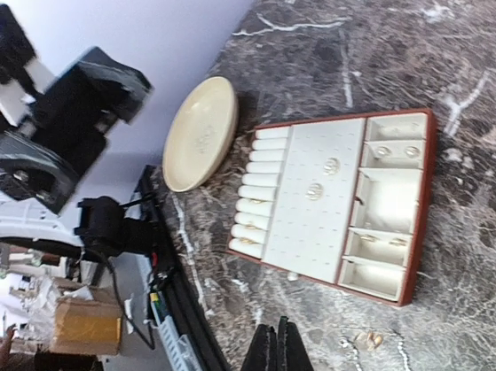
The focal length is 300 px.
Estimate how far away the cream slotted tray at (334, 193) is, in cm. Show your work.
Physical span ≈ 15.0 cm
Edge pixels: (318, 281), (349, 116)
Span in the image = √((349 − 318)² + (281 − 116)²) = 168 px
Depth = focal length × physical span ÷ span in the image = 300 × 15.0 ÷ 168 = 26.8 cm
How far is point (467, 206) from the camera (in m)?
0.198
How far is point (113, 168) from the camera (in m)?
0.624
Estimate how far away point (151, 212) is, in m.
0.567
